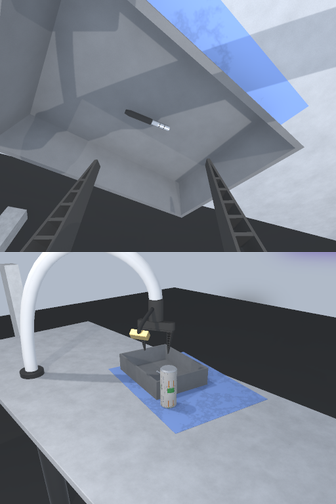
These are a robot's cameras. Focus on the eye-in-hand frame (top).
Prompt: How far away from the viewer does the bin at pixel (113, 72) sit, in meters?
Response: 0.188 meters

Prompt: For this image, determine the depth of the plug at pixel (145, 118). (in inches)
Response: 8.6 inches

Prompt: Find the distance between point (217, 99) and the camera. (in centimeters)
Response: 21.0 centimeters

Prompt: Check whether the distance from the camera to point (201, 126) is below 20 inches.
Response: Yes

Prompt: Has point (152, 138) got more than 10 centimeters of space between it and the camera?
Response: Yes

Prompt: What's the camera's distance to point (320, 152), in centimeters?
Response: 27.8 centimeters

